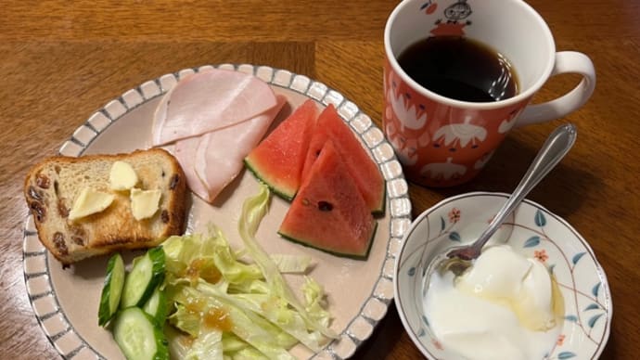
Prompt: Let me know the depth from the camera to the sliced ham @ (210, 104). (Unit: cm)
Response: around 56.3 cm

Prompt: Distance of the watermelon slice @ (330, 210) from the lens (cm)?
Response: around 51.5 cm

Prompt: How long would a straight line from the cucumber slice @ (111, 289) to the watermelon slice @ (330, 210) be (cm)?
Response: around 13.6 cm

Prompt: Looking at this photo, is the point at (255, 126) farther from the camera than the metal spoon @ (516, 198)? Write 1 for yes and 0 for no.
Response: 1

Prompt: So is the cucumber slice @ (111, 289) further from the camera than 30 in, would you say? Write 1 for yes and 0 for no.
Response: 0

